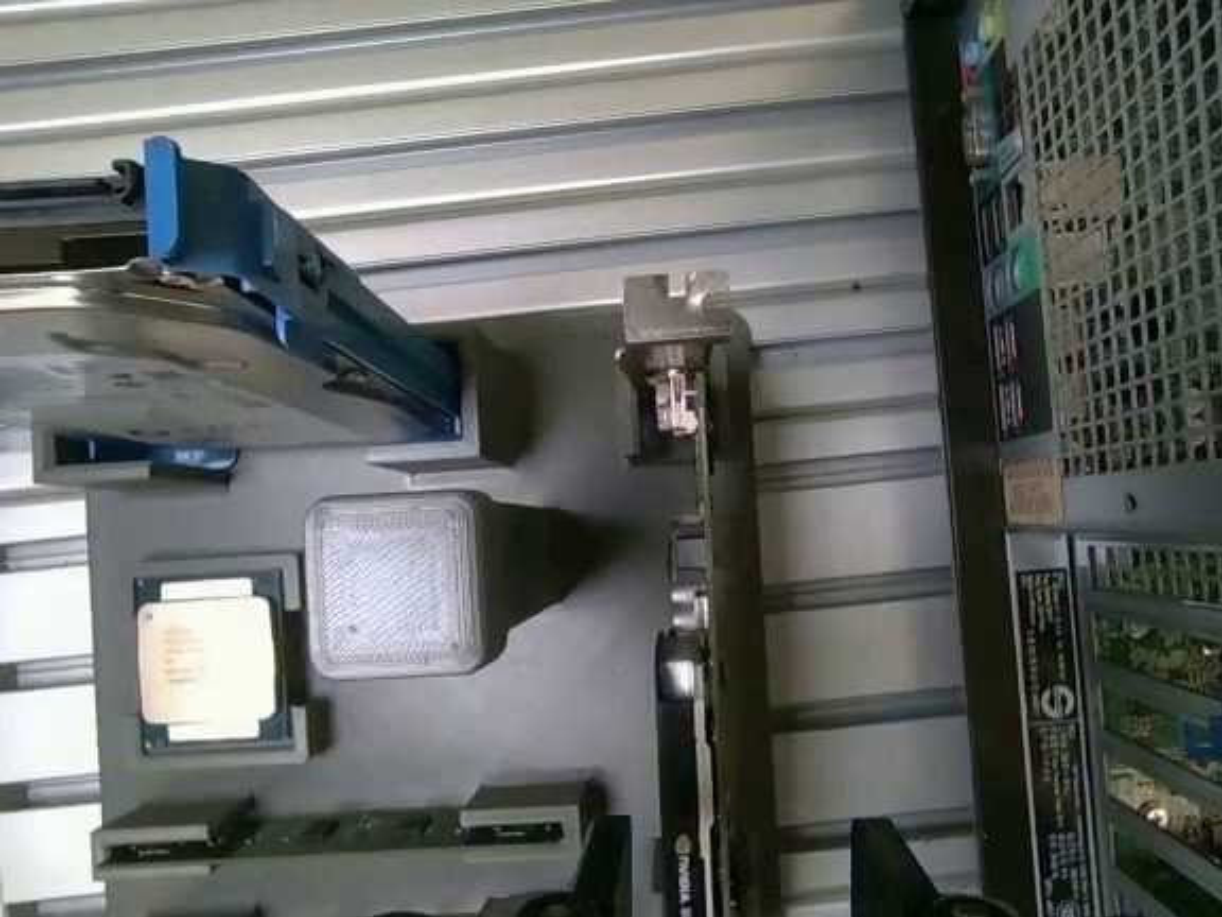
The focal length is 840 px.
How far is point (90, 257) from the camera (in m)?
0.116
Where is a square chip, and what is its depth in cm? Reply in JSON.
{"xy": [208, 659], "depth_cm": 25.0}
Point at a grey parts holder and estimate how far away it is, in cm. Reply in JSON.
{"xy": [552, 703], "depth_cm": 26.2}
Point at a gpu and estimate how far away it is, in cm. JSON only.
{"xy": [682, 797], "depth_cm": 19.0}
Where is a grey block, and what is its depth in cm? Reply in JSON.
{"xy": [393, 586], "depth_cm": 12.6}
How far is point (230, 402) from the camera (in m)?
0.188
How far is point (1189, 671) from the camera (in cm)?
19.3
